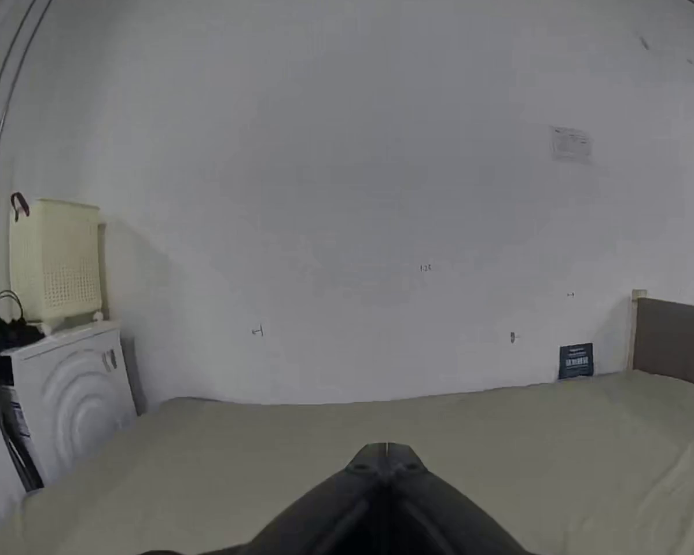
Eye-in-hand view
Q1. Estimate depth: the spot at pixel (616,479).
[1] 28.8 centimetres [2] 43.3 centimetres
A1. 2

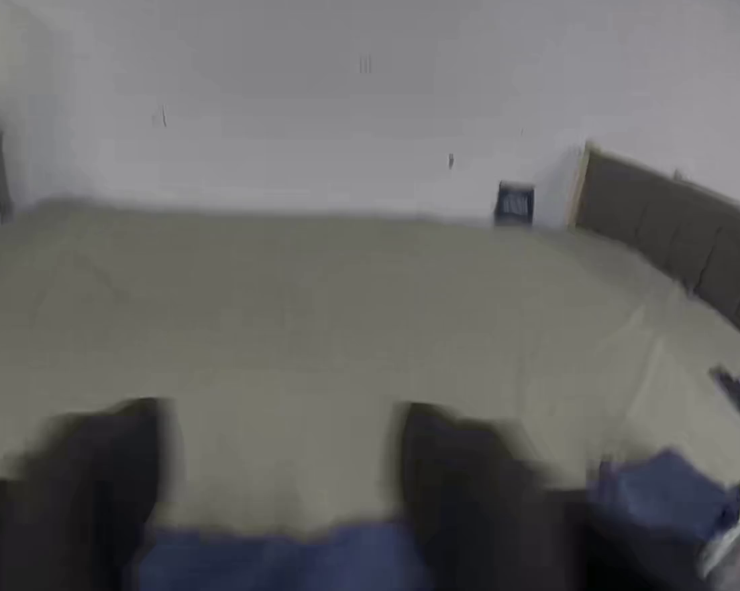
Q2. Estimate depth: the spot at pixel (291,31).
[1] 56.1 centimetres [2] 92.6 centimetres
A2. 2

